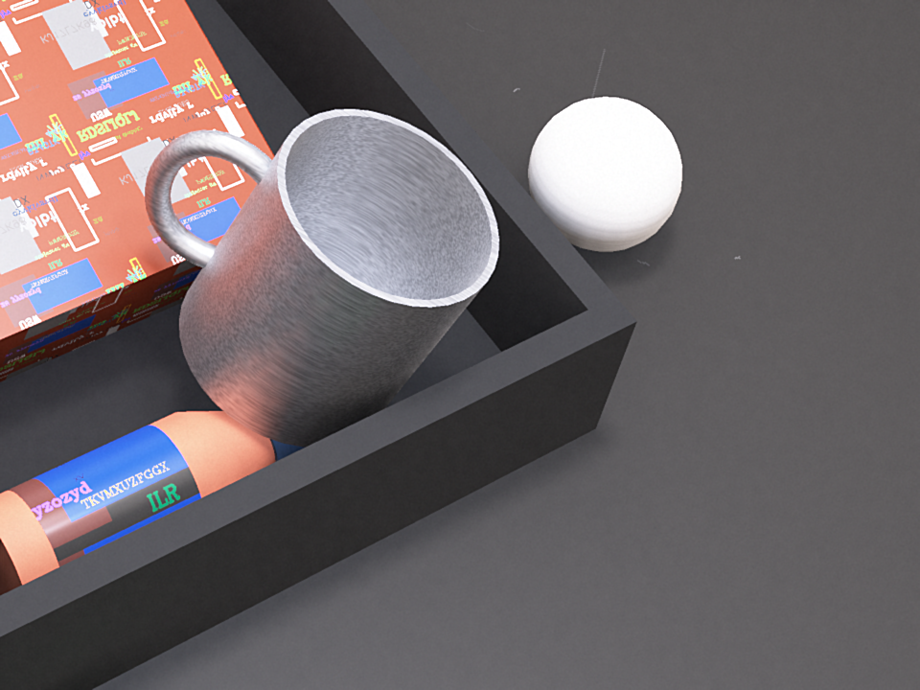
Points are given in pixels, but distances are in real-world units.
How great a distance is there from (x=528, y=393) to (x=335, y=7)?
0.20 metres

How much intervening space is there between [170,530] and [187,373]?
139 mm

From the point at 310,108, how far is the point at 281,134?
1.8 centimetres

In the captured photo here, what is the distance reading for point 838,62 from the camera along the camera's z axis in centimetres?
109.5

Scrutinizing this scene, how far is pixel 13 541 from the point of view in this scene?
0.81m

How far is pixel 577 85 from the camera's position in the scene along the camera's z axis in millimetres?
1056

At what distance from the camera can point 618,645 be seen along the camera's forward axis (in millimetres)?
881

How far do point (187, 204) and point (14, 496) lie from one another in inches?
5.54

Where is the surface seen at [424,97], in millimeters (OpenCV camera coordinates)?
(-15, -102, 933)

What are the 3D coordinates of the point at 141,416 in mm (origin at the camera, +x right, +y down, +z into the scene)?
(-127, 29, 903)

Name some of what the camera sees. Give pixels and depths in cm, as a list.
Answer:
- bottle (124, 489): 82.8 cm

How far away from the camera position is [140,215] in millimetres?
882

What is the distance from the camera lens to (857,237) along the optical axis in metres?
1.03

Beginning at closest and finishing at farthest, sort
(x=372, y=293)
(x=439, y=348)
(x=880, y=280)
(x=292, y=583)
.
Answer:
(x=372, y=293) < (x=292, y=583) < (x=439, y=348) < (x=880, y=280)

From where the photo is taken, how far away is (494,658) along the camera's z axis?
869mm

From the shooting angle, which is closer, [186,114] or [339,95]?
[186,114]

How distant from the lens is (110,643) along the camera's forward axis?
812 millimetres

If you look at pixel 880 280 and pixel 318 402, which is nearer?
pixel 318 402
